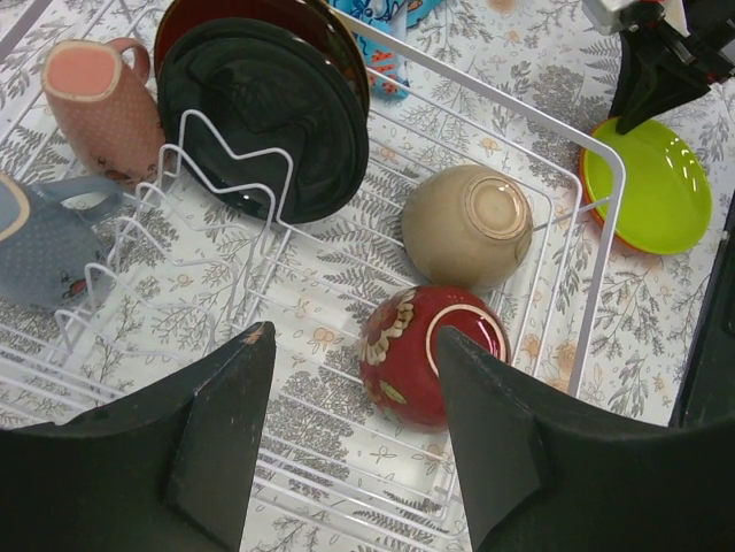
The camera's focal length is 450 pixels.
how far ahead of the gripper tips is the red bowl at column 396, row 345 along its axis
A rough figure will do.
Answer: ~8 cm
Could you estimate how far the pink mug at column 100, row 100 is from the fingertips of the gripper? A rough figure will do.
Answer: ~23 cm
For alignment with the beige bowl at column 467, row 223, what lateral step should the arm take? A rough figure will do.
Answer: 8 cm to the right
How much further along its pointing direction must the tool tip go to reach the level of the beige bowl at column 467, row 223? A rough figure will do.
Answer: ~16 cm
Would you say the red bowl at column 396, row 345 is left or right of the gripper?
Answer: right
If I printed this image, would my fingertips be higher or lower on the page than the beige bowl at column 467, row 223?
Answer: lower
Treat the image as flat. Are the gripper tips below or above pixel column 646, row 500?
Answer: above
